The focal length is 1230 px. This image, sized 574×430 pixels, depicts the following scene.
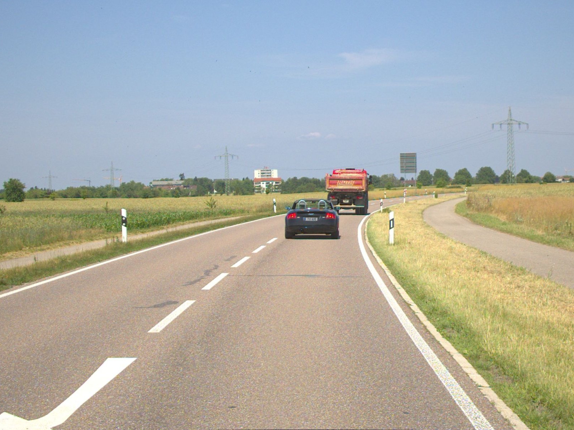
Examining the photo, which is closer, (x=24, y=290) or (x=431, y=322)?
(x=431, y=322)

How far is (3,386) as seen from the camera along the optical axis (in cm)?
962

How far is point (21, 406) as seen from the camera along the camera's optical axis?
28.7 ft

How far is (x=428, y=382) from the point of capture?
995cm

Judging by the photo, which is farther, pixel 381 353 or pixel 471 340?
pixel 471 340

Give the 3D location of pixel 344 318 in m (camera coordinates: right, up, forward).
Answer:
(0.69, -1.24, 14.84)

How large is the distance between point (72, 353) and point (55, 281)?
9163 mm

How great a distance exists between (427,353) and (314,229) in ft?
89.9

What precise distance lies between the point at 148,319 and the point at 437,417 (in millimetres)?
6751

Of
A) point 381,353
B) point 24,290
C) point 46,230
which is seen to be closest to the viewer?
point 381,353

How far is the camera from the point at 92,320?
47.4 ft

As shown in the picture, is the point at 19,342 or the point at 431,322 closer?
the point at 19,342

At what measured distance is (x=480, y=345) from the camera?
40.0 feet

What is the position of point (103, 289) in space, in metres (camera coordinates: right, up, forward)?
(-2.80, -1.13, 18.75)

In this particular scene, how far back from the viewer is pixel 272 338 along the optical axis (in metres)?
12.8

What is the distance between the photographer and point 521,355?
36.3ft

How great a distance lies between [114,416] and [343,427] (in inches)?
62.1

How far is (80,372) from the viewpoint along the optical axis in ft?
33.9

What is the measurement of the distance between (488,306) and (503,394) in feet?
19.6

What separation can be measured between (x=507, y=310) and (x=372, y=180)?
62492 mm

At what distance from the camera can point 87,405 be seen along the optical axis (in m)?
8.69

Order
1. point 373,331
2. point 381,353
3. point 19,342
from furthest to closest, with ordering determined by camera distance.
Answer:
point 373,331
point 19,342
point 381,353

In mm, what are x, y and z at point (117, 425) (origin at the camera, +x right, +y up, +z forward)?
(-1111, -1373, 8063)
